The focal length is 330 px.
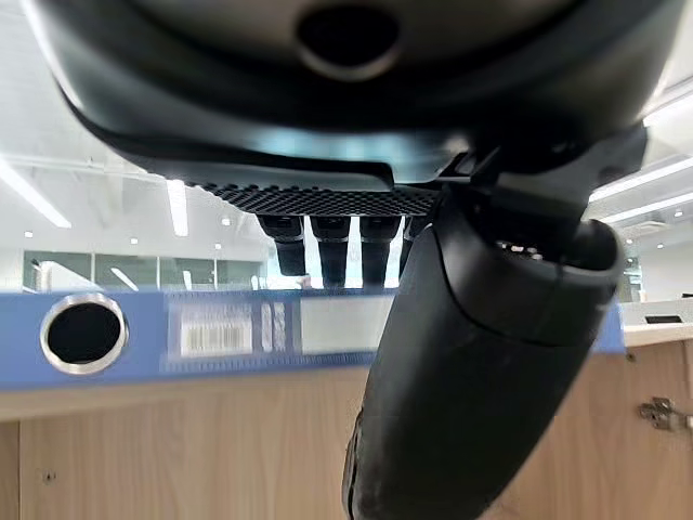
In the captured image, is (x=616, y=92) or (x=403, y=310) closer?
(x=616, y=92)

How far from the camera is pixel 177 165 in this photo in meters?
0.068

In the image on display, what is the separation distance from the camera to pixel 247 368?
0.116 m

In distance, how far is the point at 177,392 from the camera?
0.356 feet

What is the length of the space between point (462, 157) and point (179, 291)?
0.097m

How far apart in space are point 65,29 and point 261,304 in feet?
0.297

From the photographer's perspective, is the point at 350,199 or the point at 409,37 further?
the point at 350,199

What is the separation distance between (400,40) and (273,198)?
48 millimetres

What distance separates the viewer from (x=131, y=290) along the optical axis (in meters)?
0.104

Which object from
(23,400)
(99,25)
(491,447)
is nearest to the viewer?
(99,25)

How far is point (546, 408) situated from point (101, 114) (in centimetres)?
9.9

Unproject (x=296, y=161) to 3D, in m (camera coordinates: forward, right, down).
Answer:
(0.064, -0.013, -0.021)

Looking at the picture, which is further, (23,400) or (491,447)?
(23,400)

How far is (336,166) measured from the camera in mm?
64

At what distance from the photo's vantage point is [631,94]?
0.051 metres

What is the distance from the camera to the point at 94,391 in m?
0.103

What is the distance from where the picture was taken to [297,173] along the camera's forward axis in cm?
6.7

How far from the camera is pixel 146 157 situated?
65 millimetres

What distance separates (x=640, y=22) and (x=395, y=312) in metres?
0.062

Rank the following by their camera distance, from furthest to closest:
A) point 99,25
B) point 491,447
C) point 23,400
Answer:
point 23,400, point 491,447, point 99,25

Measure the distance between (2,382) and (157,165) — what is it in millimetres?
91

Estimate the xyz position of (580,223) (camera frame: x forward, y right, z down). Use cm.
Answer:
(6.2, 4.1, -0.9)

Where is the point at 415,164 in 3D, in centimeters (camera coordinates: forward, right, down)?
(6.3, 1.0, -2.1)
